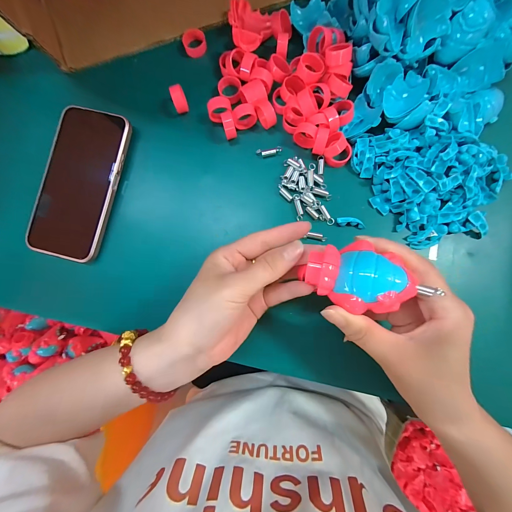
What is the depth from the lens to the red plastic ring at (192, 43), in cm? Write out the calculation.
Edges: (194, 28), (194, 58)
Physical size parallel to the image plane ≈ 3.4 cm
Apparent size = 58 - 28 = 30 px
Focal length ≈ 240 px
Depth = focal length × physical size / apparent size = 240 × 3.4 / 30 = 27.2 cm
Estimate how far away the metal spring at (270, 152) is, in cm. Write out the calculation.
Edges: (256, 154), (282, 150)
Physical size parallel to the image plane ≈ 2.9 cm
Apparent size = √((282 - 256)² + (154 - 150)²) = 26 px
Depth = focal length × physical size / apparent size = 240 × 2.9 / 26 = 26.8 cm
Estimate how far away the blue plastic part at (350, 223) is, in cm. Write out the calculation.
Edges: (335, 221), (364, 225)
Physical size parallel to the image plane ≈ 3.1 cm
Apparent size = √((364 - 335)² + (225 - 221)²) = 29 px
Depth = focal length × physical size / apparent size = 240 × 3.1 / 29 = 25.7 cm
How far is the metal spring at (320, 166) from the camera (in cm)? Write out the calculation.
Edges: (321, 155), (320, 175)
Physical size parallel to the image plane ≈ 2.1 cm
Apparent size = √((321 - 320)² + (175 - 155)²) = 20 px
Depth = focal length × physical size / apparent size = 240 × 2.1 / 20 = 25.2 cm
